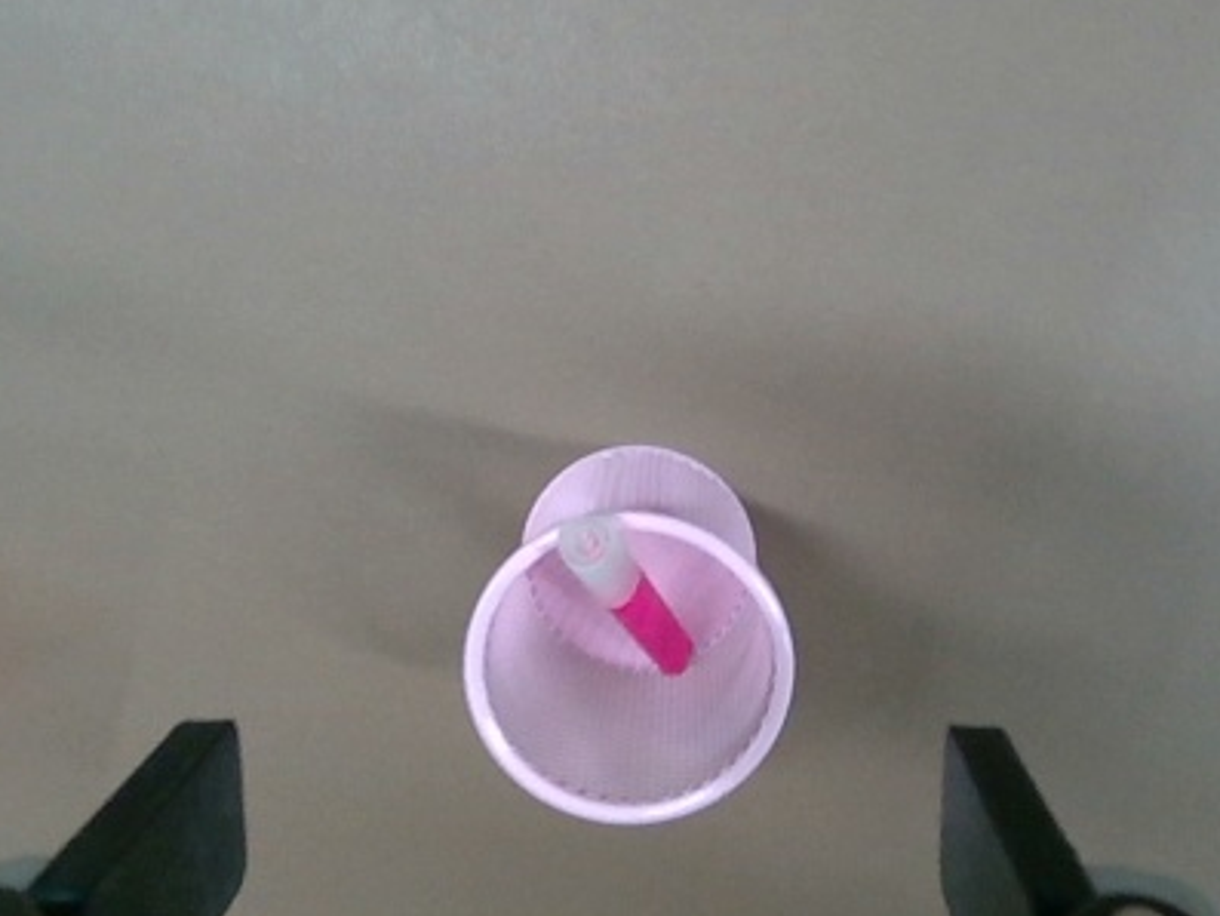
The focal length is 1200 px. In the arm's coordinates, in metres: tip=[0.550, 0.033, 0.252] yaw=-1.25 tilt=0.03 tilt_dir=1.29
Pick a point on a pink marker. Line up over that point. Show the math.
Pink marker: pixel (588, 542)
Going straight down, the gripper lands at: (657, 486)
Error right in the image ≈ -0.016 m
Error up in the image ≈ -0.001 m
Image right, in the arm's axes = (cos(yaw), sin(yaw)) = (cos(-1.25), sin(-1.25)) = (0.315, -0.949)
Image up, in the arm's axes = (-sin(yaw), cos(yaw)) = (0.949, 0.315)
Move = error right * image right + error up * image up = -0.016 * (0.315, -0.949) + (-0.001) * (0.949, 0.315) = (-0.006, 0.015) m
Goal = tip + move = (0.550, 0.033) + (-0.006, 0.015) = (0.544, 0.048) m
Distance to move = sqrt((-0.006)^2 + 0.015^2) = 0.016 m
Already lined up (within 0.02 m)? 0.016 < 0.02, so yes
